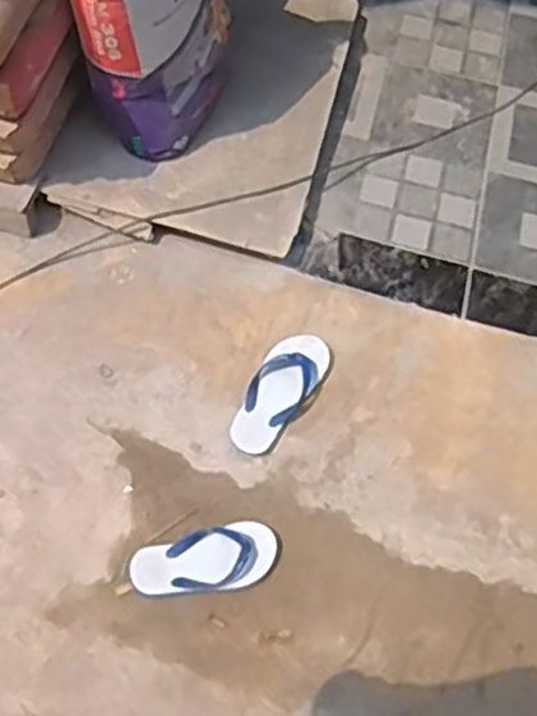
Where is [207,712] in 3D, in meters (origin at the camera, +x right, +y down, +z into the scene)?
(-0.105, 0.575, 1.446)

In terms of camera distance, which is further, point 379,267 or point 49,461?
point 379,267

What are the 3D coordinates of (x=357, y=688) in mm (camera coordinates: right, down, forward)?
(140, 539, 1486)

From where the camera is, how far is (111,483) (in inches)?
63.02

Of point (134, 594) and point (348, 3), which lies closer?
point (134, 594)

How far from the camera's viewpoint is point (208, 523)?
1.574 meters

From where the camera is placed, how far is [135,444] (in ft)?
5.366

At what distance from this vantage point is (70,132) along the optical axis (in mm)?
1715

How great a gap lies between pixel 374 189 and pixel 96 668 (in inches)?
43.77

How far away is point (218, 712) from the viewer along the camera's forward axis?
56.96 inches

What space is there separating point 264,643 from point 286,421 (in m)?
0.395

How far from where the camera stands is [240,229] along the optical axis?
1.715 metres

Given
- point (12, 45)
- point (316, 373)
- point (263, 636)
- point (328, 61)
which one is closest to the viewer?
point (12, 45)

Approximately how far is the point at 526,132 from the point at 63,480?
1.312 m

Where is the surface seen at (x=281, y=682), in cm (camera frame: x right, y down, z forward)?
(1.5, 53.2, 147.7)

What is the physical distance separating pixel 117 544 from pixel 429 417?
63.2 centimetres

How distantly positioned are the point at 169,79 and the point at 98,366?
591 mm

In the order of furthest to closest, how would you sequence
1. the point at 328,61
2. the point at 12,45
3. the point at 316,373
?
the point at 328,61 > the point at 316,373 > the point at 12,45

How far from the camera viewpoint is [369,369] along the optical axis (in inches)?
67.15

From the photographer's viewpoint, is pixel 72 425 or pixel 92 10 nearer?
pixel 92 10

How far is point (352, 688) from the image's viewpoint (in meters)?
1.486

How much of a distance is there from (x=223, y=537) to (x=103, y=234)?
65.4 cm

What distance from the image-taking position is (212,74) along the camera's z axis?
1.706 metres
